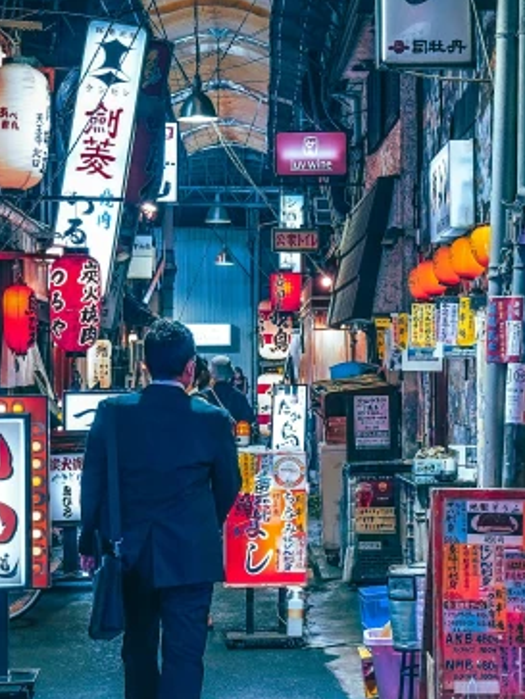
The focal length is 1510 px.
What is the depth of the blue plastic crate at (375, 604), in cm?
1236.7
